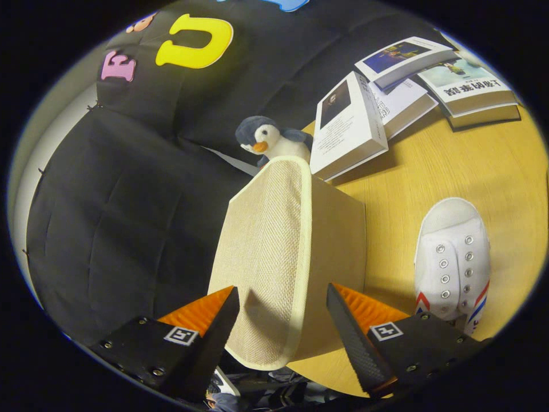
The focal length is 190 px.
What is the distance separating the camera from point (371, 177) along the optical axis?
0.979ft

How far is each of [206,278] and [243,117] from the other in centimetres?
88.8

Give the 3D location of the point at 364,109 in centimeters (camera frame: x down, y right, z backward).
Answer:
(-17.5, 13.7, -23.2)

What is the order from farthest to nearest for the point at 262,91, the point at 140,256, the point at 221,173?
the point at 221,173, the point at 140,256, the point at 262,91

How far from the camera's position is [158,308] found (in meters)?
0.643

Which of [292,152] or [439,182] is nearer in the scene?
[439,182]

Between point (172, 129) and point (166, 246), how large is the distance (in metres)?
0.726

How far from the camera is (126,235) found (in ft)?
2.210

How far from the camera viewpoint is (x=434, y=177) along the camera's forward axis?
188 mm

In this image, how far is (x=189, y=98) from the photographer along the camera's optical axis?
0.644m

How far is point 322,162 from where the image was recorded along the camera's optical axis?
320 millimetres

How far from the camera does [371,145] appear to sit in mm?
219

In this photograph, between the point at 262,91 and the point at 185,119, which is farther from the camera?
the point at 185,119

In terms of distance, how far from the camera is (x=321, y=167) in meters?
0.315

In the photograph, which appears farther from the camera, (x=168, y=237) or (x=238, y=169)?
(x=238, y=169)

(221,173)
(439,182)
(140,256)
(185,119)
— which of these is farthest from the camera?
(221,173)

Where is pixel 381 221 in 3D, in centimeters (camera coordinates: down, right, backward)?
(2.6, 16.0, -24.8)

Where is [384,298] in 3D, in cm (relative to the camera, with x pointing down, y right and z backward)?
(13.8, 14.3, -18.7)

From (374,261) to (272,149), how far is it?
1.112 ft

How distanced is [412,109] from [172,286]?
1.071 m

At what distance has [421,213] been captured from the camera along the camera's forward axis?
0.192 m

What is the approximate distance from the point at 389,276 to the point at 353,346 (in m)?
0.173

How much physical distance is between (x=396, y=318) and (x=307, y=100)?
2.349ft
